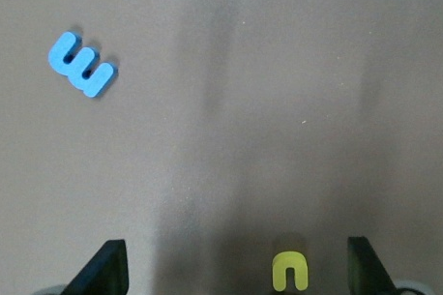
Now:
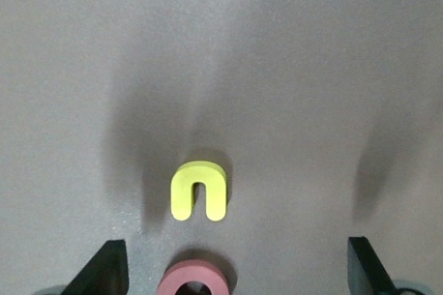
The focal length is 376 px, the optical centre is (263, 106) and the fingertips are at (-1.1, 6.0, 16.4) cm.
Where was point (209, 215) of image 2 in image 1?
[297, 287]
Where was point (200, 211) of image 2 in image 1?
[291, 284]
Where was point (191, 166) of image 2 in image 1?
[285, 258]
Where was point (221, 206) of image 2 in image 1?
[304, 281]
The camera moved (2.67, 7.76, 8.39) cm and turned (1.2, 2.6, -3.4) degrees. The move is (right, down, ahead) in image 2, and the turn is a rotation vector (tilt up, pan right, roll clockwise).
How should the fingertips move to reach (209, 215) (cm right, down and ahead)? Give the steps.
Match in image 1: (297, 287)
Lens distortion: small
Corrected for the turn = (297, 287) rotated by (-1.2, -2.6, 3.4) degrees = (269, 298)
Shift in y = 298 - 215 = 83 px
Pixels from centre = 298 - 106 = 192 px
Depth = (focal length × move down - pixels from centre × move ahead) / shift = (376 × 7.76 - 192 × 8.39) / 83 = (2917.76 - 1610.88) / 83 = 1306.88 / 83 = 15.7 cm
Right of the camera = (x - centre x) × depth / focal length = (209 - 263) × 15.7 / 376 = -2.3 cm
Down from the camera = (y - centre y) × depth / focal length = (215 - 106) × 15.7 / 376 = 4.6 cm
Offset = (right, down, depth) - fingertips = (-2.3, 4.6, 15.7) - (-1.1, 6.0, 16.4) = (-1.2, -1.4, -0.7) cm
Between the fingers? maybe
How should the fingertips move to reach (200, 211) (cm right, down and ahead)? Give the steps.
Match in image 1: (291, 284)
Lens distortion: small
Corrected for the turn = (291, 284) rotated by (-1.2, -2.6, 3.4) degrees = (263, 294)
Shift in y = 294 - 211 = 83 px
Pixels from centre = 294 - 106 = 188 px
Depth = (focal length × move down - pixels from centre × move ahead) / shift = (376 × 7.76 - 188 × 8.39) / 83 = (2917.76 - 1577.32) / 83 = 1340.44 / 83 = 16.1 cm
Right of the camera = (x - centre x) × depth / focal length = (200 - 263) × 16.1 / 376 = -2.7 cm
Down from the camera = (y - centre y) × depth / focal length = (211 - 106) × 16.1 / 376 = 4.5 cm
Offset = (right, down, depth) - fingertips = (-2.7, 4.5, 16.1) - (-1.1, 6.0, 16.4) = (-1.6, -1.5, -0.3) cm
Between the fingers? maybe
